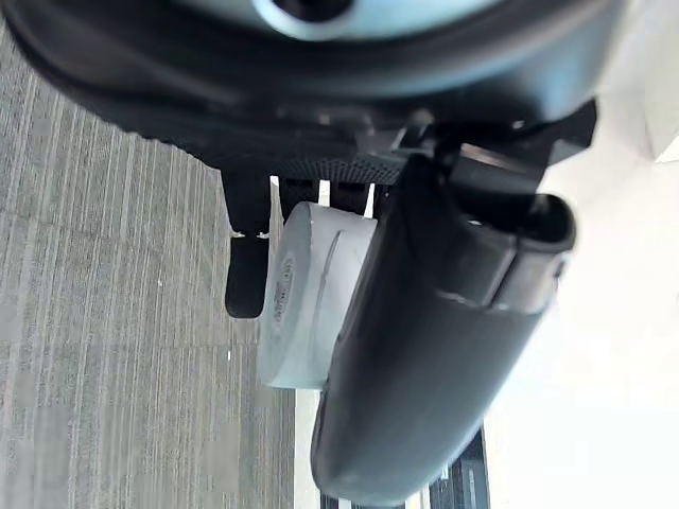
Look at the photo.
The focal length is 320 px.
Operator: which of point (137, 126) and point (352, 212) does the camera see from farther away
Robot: Point (352, 212).
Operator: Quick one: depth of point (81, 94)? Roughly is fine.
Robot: About 0.05m.
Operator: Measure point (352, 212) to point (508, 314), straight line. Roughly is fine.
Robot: About 0.08m.
